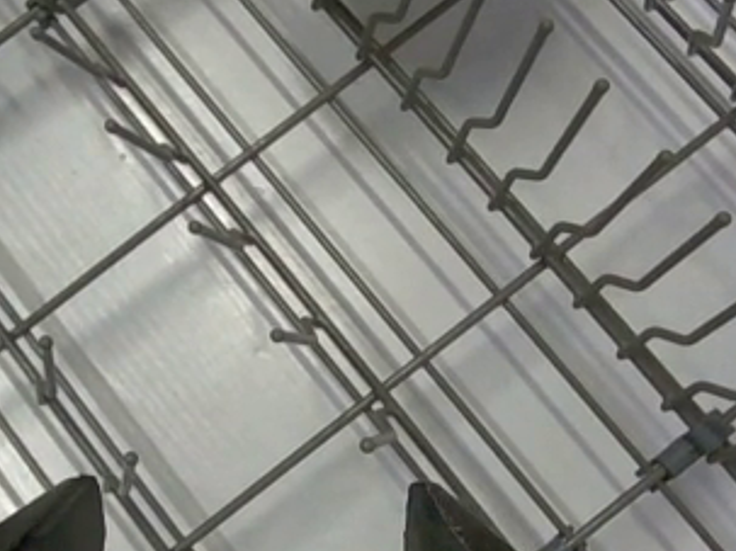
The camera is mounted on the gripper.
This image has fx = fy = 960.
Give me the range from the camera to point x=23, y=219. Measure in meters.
Approximately 0.416 m.
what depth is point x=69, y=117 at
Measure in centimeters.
Close to 42.9 cm.
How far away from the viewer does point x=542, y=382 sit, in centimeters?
Maybe 39.7 cm.
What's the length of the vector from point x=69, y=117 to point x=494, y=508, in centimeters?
The distance is about 25.2 cm.
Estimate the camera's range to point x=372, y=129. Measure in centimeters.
That's 42.1 cm.
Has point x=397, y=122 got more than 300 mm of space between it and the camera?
yep
